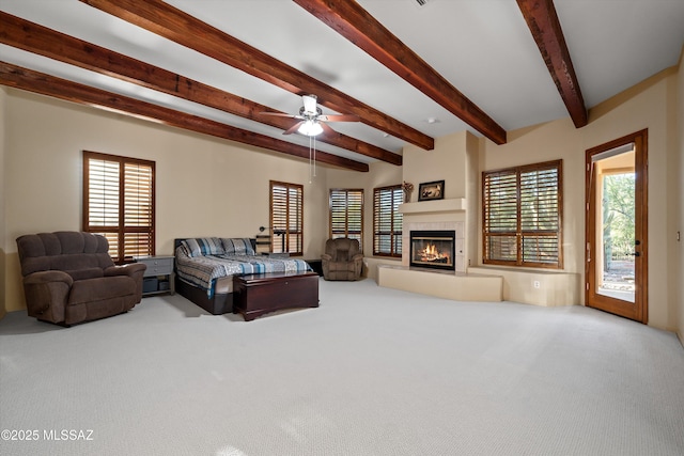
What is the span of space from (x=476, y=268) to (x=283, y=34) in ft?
15.5

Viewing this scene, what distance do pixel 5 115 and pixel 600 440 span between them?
268 inches

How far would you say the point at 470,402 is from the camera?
2.05 meters

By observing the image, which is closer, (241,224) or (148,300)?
(148,300)

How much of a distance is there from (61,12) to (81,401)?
10.4ft

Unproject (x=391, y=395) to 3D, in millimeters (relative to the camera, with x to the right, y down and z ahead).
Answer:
(338, 1140, 2129)

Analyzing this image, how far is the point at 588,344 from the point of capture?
3146 millimetres

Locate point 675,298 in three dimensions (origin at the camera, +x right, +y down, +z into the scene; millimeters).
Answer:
(3746, 791, 3514)

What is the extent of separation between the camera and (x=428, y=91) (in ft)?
11.9

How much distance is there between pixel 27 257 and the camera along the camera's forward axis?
3.77 m

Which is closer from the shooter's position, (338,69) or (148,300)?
(338,69)

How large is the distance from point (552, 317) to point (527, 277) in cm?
90

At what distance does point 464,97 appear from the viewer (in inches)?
170

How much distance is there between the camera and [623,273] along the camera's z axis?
4270 millimetres

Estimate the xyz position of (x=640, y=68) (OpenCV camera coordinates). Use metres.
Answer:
(3.41, -1.82, 3.58)

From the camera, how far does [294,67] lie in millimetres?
3545

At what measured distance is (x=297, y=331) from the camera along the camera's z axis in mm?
3498

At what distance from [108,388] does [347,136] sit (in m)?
5.16

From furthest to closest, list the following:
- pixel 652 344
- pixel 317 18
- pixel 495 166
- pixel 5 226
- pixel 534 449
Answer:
pixel 495 166 → pixel 5 226 → pixel 652 344 → pixel 317 18 → pixel 534 449

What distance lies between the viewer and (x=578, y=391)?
7.20 feet

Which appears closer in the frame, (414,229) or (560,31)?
(560,31)

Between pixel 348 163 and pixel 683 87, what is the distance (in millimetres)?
5603

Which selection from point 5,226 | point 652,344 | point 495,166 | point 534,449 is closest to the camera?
point 534,449
